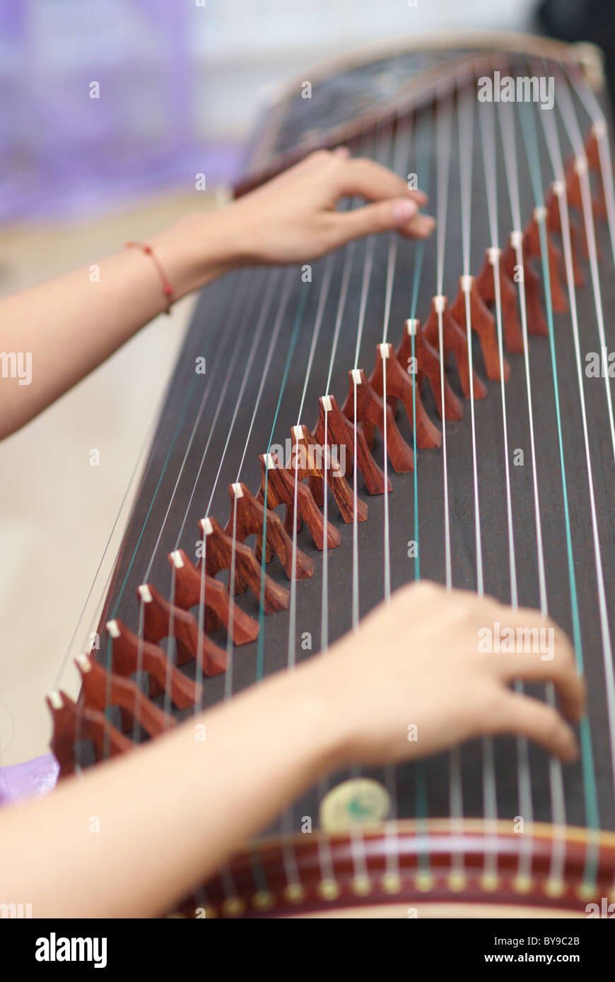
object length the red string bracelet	6 centimetres
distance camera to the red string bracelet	105 centimetres
